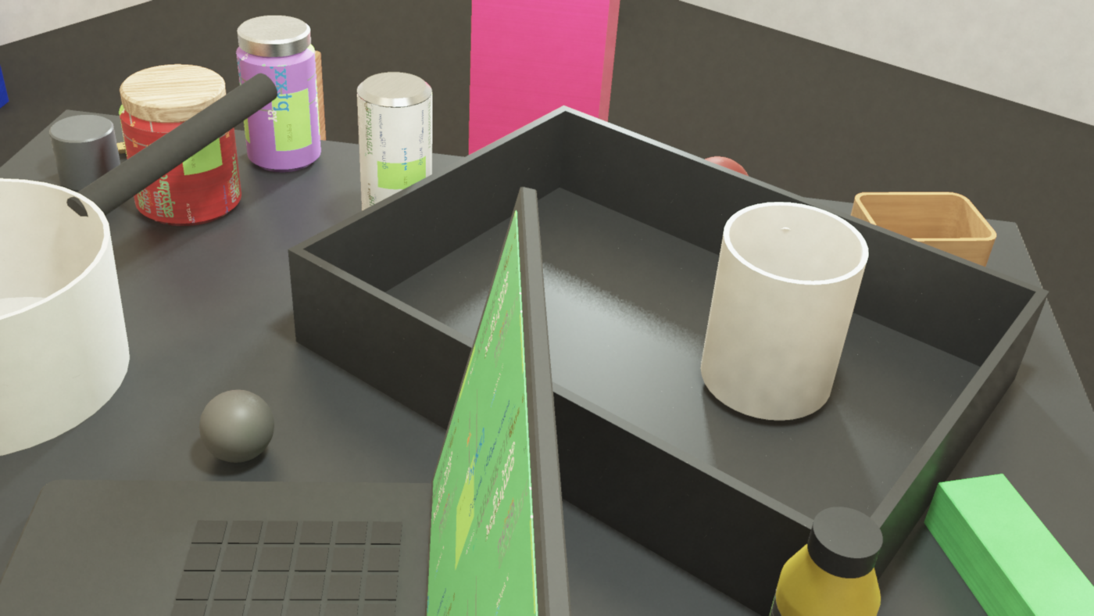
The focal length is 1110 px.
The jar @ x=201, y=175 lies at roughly 0.847m from the camera.
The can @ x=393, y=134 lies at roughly 0.785m from the camera.
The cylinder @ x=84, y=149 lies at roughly 0.883m from the camera.
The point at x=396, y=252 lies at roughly 0.802m from the camera.
